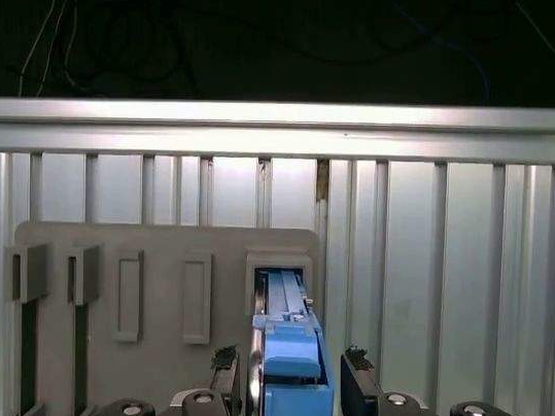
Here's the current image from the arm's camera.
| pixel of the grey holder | column 167, row 261 |
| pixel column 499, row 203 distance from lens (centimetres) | 28.2 |
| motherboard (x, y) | not in the image |
